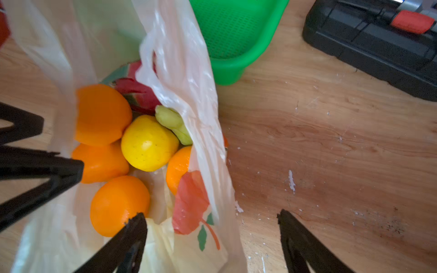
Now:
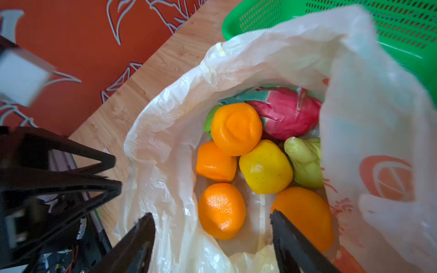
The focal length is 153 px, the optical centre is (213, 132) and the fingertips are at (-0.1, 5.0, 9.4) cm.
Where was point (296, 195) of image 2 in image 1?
[180, 156]
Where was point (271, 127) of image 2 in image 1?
[142, 100]
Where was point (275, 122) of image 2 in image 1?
[143, 95]
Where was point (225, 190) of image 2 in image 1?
[115, 184]
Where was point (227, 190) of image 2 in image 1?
[118, 183]
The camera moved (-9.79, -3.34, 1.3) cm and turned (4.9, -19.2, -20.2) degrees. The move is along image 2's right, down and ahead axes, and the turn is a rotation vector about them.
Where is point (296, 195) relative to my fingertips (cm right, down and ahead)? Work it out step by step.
Same point in image 1: (180, 156)
Lens distortion: small
Corrected for the turn = (180, 156) rotated by (-4.9, 19.2, 20.2) degrees = (222, 165)
Parallax in x = 222 − 296 = -74 px
Pixels from centre = 222 − 213 = 9 px
Depth = (focal length × move right − pixels from centre × move ahead) / parallax = (153 × (-9.79) − 9 × 1.3) / (-74) = (-1497.87 − 11.7) / (-74) = -1509.57 / (-74) = 20.4 cm
Right of the camera ≈ 11.1 cm
Down from the camera ≈ 7.9 cm
From the fingertips = (right, down, depth) − fingertips = (11.1, 7.9, 20.4) − (-0.1, 5.0, 9.4) = (11.2, 2.9, 11.0) cm
Between the fingers? no
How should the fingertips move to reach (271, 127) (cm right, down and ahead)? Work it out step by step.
Same point in image 1: (142, 100)
Lens distortion: small
Corrected for the turn = (142, 100) rotated by (-4.9, 19.2, 20.2) degrees = (209, 103)
Parallax in x = 209 − 271 = -62 px
Pixels from centre = 209 − 213 = -4 px
Depth = (focal length × move right − pixels from centre × move ahead) / parallax = (153 × (-9.79) − (-4) × 1.3) / (-62) = (-1497.87 − (-5.2)) / (-62) = -1492.67 / (-62) = 24.1 cm
Right of the camera = (x − centre x) × depth / focal length = (271 − 213) × 24.1 / 153 = 9.1 cm
Down from the camera = (y − centre y) × depth / focal length = (127 − 132) × 24.1 / 153 = -0.8 cm
From the fingertips = (right, down, depth) − fingertips = (9.1, -0.8, 24.1) − (-0.1, 5.0, 9.4) = (9.2, -5.8, 14.7) cm
Between the fingers? no
